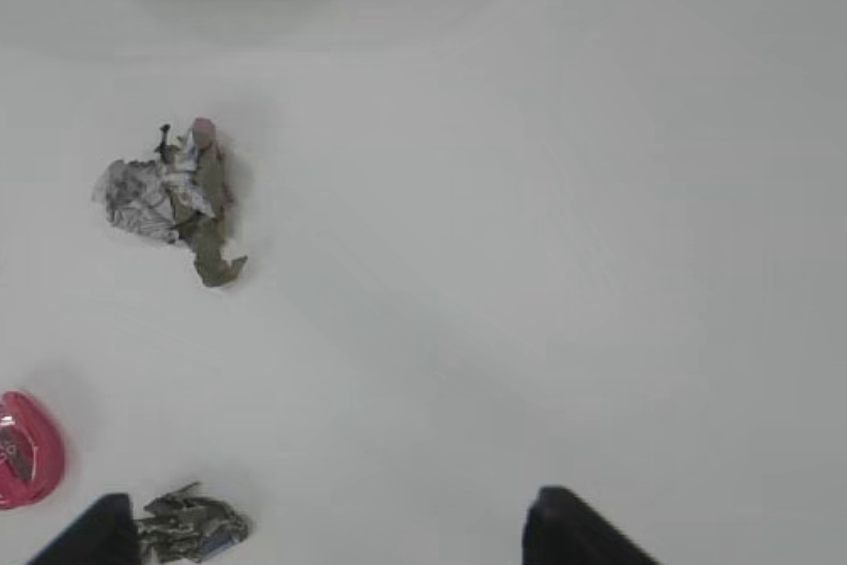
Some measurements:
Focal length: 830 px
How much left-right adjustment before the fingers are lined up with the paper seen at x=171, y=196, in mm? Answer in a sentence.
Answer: I need to move sideways to line up with the paper seen at x=171, y=196, and the move is 55 millimeters left.
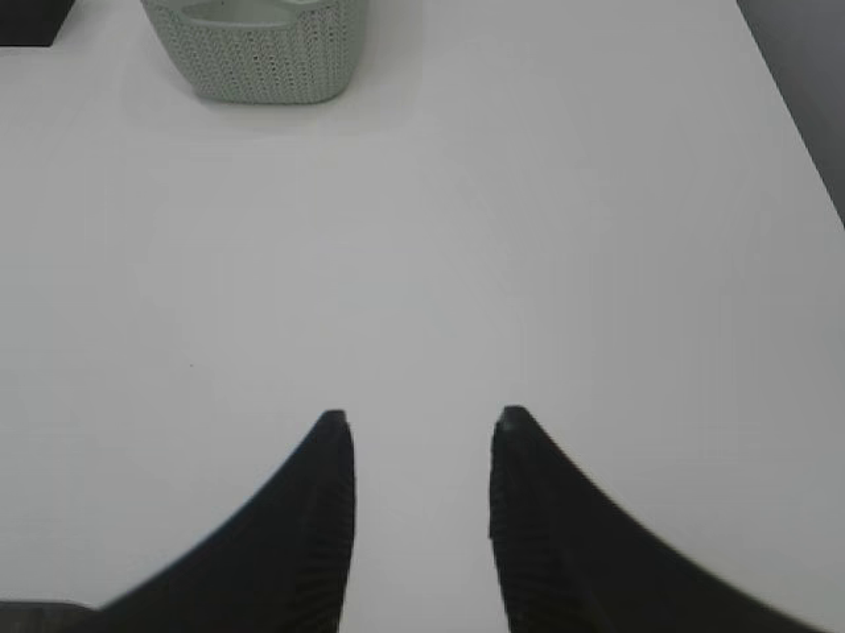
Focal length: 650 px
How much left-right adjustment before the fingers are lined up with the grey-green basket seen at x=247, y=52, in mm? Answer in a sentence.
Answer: I need to move sideways to line up with the grey-green basket seen at x=247, y=52, and the move is 110 millimeters left.
